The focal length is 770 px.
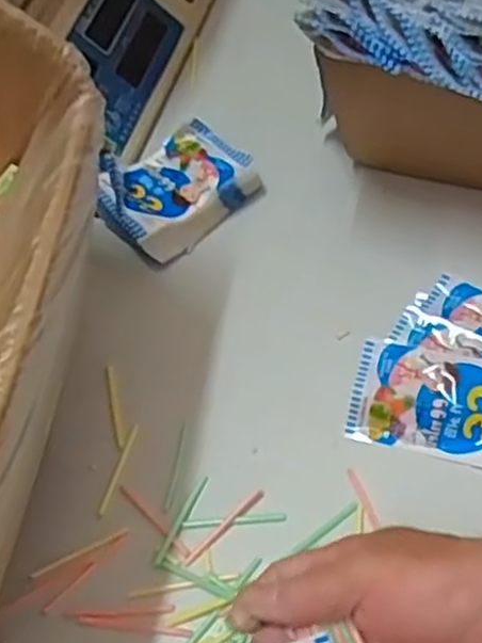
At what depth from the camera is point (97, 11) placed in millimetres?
651

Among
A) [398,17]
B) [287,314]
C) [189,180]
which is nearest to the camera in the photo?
[398,17]

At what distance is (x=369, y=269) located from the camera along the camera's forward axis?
1.740 feet

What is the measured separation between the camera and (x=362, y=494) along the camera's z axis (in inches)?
17.37

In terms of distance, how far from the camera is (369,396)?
0.460m

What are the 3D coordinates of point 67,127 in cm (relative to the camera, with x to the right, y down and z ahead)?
(-8.0, -8.9, 37.8)

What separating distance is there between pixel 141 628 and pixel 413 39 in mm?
350

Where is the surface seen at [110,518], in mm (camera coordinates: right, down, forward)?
(-77, 118, 453)

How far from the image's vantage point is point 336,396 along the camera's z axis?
1.568 feet

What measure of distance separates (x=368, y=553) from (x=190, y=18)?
537mm

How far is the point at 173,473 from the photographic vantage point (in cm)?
46.4

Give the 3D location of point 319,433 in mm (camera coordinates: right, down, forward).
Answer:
(49, 70, 468)

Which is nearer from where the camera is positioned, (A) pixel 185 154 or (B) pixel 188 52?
(A) pixel 185 154

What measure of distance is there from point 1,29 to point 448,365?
0.293 metres

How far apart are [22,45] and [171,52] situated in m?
0.327

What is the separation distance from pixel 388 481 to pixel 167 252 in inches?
8.89

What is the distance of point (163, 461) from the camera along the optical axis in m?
0.470

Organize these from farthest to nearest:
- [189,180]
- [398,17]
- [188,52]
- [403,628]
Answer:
[188,52], [189,180], [398,17], [403,628]

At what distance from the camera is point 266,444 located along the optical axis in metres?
0.469

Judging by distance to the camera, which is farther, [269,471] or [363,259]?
[363,259]

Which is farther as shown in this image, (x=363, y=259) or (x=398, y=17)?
(x=363, y=259)

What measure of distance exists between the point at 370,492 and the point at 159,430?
0.138 meters

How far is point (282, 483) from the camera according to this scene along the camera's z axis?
0.450 m
